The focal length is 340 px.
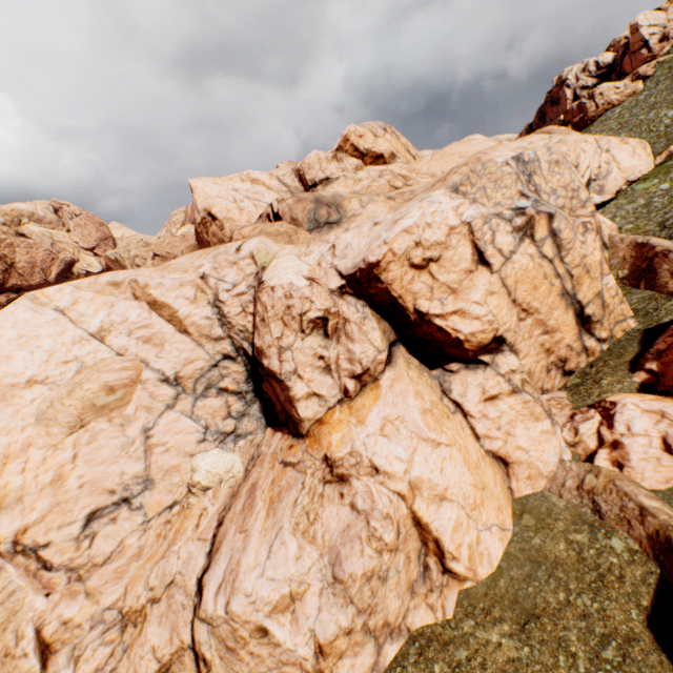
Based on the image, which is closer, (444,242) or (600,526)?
(600,526)

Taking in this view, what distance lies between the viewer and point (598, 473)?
16188 mm

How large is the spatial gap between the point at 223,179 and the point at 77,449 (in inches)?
1243

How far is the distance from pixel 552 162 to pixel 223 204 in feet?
92.7

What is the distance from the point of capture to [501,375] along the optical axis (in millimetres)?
19562

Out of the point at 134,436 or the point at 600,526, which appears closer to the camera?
the point at 600,526

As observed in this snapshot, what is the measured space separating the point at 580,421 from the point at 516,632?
11.1m

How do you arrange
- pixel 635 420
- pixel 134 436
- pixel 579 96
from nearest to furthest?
pixel 635 420 < pixel 134 436 < pixel 579 96

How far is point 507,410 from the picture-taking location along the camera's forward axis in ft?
62.3

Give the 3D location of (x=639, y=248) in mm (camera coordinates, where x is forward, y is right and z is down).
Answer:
(28000, 25244, -7306)

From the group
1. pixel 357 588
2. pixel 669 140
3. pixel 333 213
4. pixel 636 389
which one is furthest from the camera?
pixel 669 140

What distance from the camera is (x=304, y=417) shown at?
66.0ft

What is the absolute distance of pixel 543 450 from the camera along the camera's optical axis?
18.0 metres

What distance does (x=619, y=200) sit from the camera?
34.7 meters

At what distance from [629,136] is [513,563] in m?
67.4

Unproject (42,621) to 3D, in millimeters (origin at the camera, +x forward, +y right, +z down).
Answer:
(16594, -14494, 14079)

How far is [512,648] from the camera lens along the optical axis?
12453 mm

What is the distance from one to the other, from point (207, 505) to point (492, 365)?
19.5m

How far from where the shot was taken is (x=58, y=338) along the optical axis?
75.9 ft

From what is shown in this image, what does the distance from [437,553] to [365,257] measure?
15316mm

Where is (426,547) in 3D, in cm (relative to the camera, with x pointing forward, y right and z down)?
(1558, 416, 976)

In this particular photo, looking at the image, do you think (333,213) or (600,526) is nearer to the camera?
(600,526)

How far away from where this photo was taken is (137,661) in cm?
1669
